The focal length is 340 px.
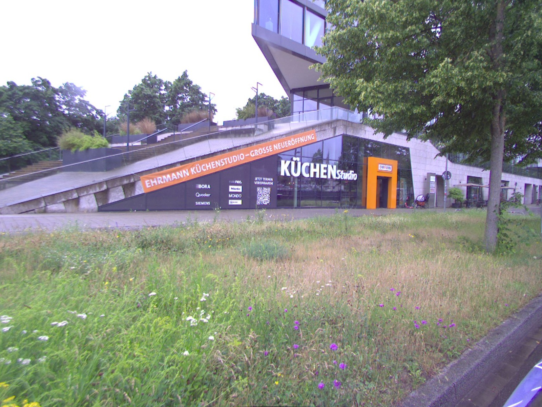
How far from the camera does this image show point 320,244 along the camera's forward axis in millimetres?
7725

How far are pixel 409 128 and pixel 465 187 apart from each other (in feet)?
116

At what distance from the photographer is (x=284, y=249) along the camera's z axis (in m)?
6.46

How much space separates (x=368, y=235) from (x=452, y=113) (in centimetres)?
376

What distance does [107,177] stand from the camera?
1572cm

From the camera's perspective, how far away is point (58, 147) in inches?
753

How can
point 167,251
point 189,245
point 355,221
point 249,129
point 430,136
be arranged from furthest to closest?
point 249,129 → point 355,221 → point 430,136 → point 189,245 → point 167,251

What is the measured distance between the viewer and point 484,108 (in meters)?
7.29

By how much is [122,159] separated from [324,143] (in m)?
13.1

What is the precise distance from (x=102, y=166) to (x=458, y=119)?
16442 millimetres

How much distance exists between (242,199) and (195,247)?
42.2ft

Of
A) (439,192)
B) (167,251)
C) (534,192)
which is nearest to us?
(167,251)

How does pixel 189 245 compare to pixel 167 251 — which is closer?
pixel 167 251

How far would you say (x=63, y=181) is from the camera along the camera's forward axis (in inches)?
579

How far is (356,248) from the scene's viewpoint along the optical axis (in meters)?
7.58

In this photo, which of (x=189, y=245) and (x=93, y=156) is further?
(x=93, y=156)

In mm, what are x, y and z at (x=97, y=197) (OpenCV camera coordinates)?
(-7768, -237, 15127)

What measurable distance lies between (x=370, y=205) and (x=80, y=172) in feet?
65.9

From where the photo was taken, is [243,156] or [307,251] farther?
[243,156]

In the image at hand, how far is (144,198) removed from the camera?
16321 mm

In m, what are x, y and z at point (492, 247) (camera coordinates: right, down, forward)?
(4.89, 0.92, 7.36)

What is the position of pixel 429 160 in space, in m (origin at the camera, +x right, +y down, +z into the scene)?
(15.92, -4.15, 33.56)

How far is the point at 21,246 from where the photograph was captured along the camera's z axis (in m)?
5.35
